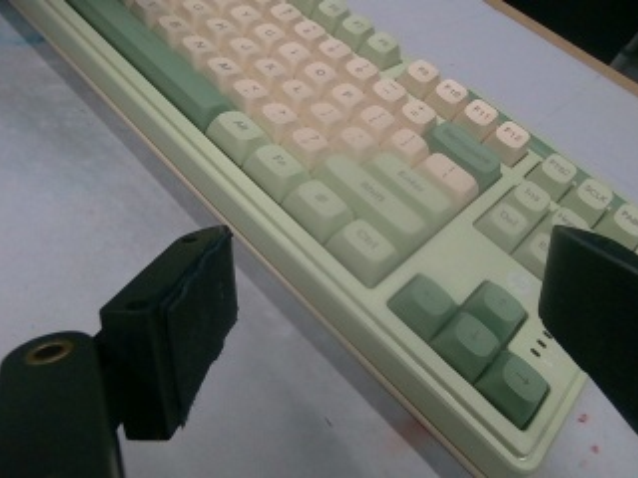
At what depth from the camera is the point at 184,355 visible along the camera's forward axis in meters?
0.074

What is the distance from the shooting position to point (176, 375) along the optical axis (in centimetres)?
7.1

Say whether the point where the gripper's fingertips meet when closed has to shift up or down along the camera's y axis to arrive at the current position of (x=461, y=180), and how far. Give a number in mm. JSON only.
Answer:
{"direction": "up", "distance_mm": 31}

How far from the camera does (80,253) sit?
0.522 feet

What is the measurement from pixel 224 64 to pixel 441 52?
0.646 ft

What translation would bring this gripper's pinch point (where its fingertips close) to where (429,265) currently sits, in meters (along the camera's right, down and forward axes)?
(0.023, 0.004, 0.047)

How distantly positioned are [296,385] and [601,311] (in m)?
0.098

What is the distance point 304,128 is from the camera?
18.1 cm

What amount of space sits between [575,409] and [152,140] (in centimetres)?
20.4

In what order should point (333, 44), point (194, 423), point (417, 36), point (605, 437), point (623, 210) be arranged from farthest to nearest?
point (417, 36) → point (333, 44) → point (623, 210) → point (605, 437) → point (194, 423)

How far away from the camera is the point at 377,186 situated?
6.68 inches

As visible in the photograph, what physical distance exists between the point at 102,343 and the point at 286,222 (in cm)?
9.6

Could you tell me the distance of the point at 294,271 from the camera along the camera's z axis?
157 mm

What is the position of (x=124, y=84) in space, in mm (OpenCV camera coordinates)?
(-83, -66, 192)

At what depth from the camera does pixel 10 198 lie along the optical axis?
0.168 meters

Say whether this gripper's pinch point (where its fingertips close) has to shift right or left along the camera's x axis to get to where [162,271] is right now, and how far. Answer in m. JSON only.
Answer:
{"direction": "left", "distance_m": 0.045}

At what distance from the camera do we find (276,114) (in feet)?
0.604

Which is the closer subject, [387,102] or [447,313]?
[447,313]

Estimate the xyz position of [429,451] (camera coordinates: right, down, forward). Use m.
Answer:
(0.037, 0.070, 0.140)

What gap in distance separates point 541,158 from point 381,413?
0.485 feet

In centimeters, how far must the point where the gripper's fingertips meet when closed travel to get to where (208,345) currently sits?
4.9

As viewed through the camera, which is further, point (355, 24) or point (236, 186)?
point (355, 24)

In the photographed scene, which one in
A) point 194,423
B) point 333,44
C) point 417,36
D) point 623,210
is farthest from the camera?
point 417,36

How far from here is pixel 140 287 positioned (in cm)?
7.3

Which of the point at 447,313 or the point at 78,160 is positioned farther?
the point at 78,160

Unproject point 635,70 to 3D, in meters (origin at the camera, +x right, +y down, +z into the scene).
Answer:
(1.035, -0.553, 1.329)

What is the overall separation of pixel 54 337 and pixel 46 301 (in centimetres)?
9.1
